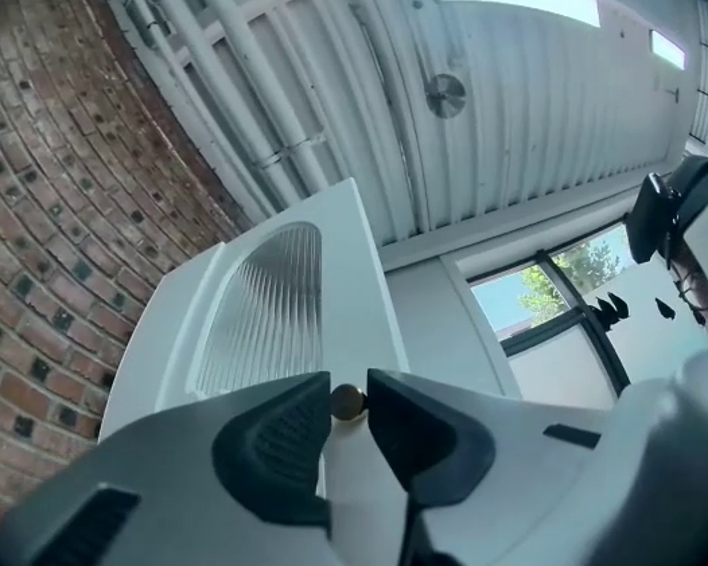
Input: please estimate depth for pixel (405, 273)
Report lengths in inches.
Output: 67.3 inches.
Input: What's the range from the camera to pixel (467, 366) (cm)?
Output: 112.0 centimetres.
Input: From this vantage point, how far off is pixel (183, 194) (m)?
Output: 0.641 metres.
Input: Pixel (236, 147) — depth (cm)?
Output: 79.4 centimetres.
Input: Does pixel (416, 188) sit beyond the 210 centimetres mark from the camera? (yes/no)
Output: No.
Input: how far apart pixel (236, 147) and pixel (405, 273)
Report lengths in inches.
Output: 58.8 inches.
